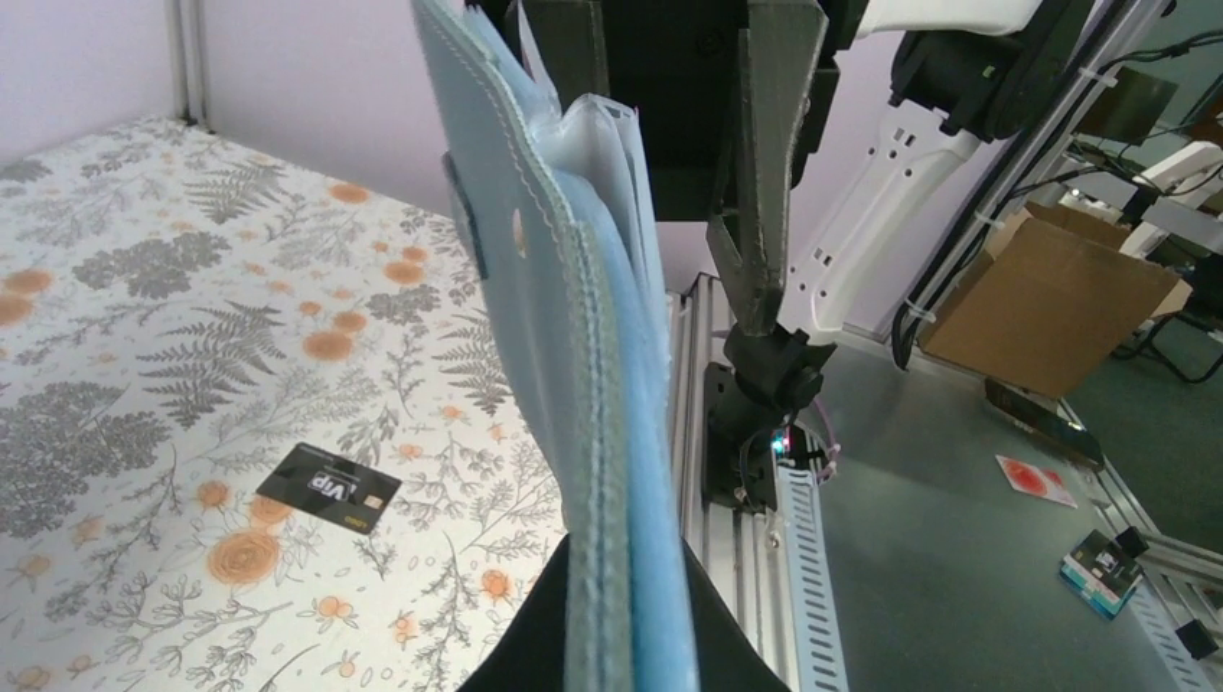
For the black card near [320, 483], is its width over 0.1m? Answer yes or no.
No.
